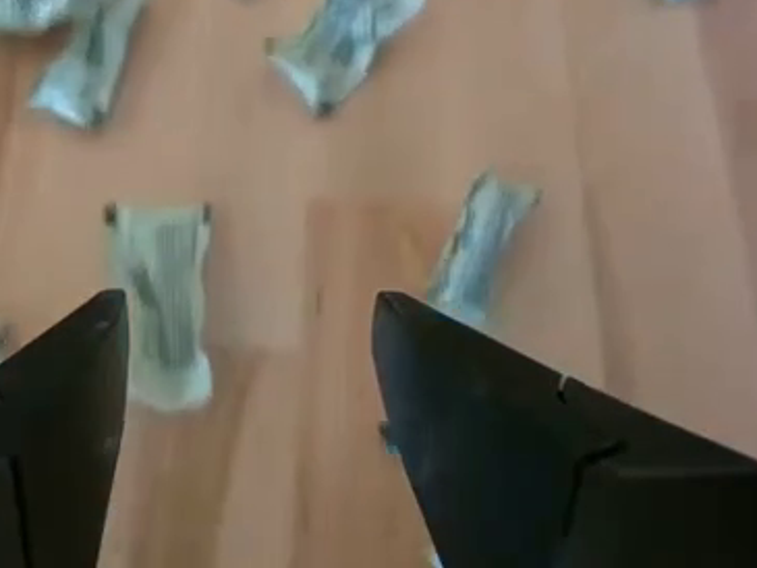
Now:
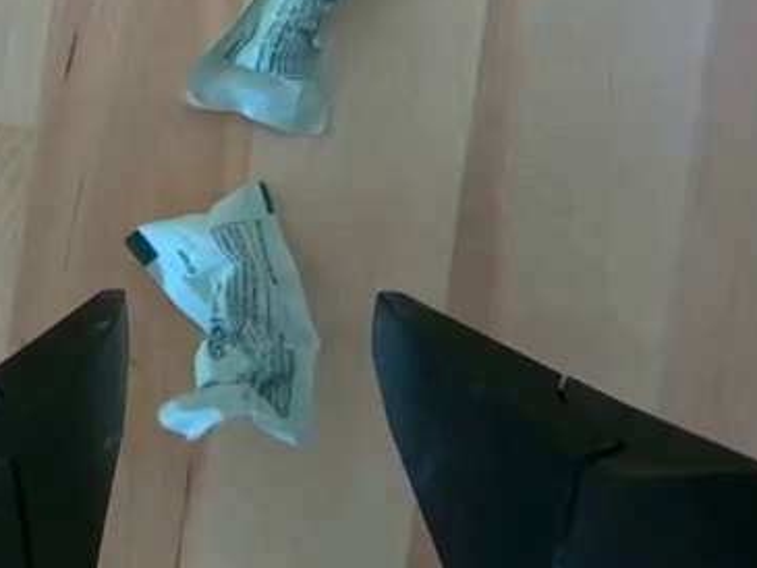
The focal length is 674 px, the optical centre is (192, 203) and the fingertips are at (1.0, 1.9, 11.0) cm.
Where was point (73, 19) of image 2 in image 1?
[318, 280]
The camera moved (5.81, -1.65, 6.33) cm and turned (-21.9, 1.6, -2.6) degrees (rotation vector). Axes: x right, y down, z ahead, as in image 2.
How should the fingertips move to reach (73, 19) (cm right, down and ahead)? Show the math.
Same point in image 1: (318, 280)
Lens distortion: small
With the camera's turn undone = (318, 280) rotated by (21.9, -1.6, 2.6) degrees = (304, 23)
Shift in x = 304 - 73 = 231 px
Pixels from centre = 304 - 192 = 112 px
Depth = (focal length * move right - pixels from centre * move ahead) / shift = (674 * 5.81 - 112 * 6.33) / 231 = (3915.94 - 708.96) / 231 = 3206.98 / 231 = 13.9 cm
Right of the camera = (x - centre x) * depth / focal length = (73 - 192) * 13.9 / 674 = -2.5 cm
Down from the camera = (y - centre y) * depth / focal length = (19 - 203) * 13.9 / 674 = -3.8 cm
Offset = (right, down, depth) - fingertips = (-2.5, -3.8, 13.9) - (1.0, 1.9, 11.0) = (-3.5, -5.7, 2.9) cm
Between the fingers? no
